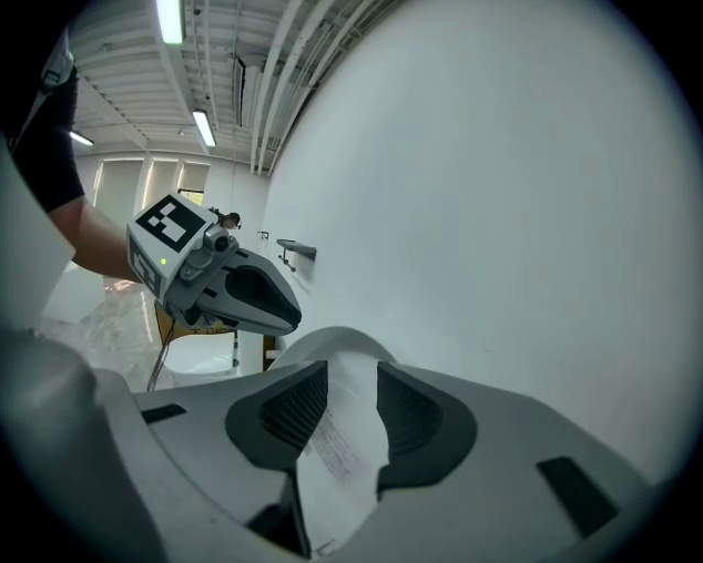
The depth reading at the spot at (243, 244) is 148.6 inches.
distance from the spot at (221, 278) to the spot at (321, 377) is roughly 5.7 inches
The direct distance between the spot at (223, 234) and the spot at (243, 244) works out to 179.8 inches.
